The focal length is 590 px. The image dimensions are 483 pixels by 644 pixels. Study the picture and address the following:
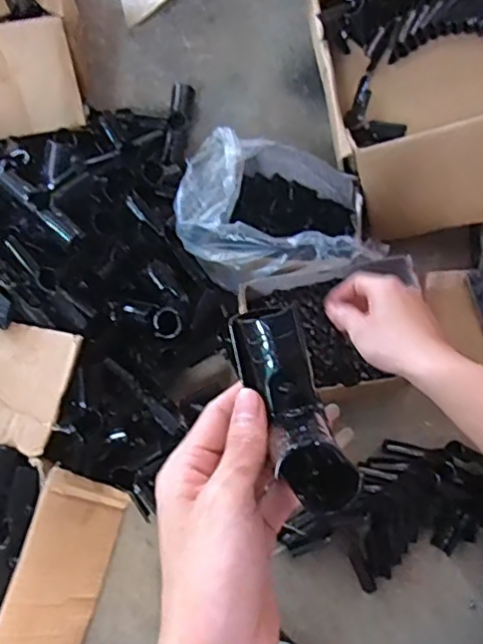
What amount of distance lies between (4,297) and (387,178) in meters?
0.480

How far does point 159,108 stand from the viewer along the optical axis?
903 millimetres

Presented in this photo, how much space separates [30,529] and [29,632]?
10.6cm

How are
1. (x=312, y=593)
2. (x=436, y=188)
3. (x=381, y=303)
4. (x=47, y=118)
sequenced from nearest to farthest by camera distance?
(x=381, y=303) < (x=312, y=593) < (x=436, y=188) < (x=47, y=118)

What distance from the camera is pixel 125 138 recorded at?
2.771 ft

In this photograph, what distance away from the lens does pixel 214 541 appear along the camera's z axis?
250 millimetres

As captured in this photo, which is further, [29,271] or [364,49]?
[364,49]

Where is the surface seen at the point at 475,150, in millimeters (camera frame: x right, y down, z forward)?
(283, -206, 728)

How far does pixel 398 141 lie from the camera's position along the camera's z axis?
725mm

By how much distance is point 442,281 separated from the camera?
0.780 meters

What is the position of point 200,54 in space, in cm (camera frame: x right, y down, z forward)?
(-6.2, -40.8, 93.8)

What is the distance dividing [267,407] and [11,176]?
0.531 meters

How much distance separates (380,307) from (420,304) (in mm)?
41

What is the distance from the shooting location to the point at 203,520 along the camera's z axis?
0.258 meters

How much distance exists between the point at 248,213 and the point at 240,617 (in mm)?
601

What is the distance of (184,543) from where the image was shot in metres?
0.256

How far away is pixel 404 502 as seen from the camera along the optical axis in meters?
0.687

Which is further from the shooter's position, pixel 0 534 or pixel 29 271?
pixel 29 271

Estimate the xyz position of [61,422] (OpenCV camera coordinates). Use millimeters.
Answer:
(-198, 111, 645)

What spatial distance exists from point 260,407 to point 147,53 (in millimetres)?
800

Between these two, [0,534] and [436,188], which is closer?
[0,534]

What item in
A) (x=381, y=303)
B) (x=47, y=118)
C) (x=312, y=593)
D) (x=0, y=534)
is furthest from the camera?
(x=47, y=118)

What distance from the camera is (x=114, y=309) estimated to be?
709 mm
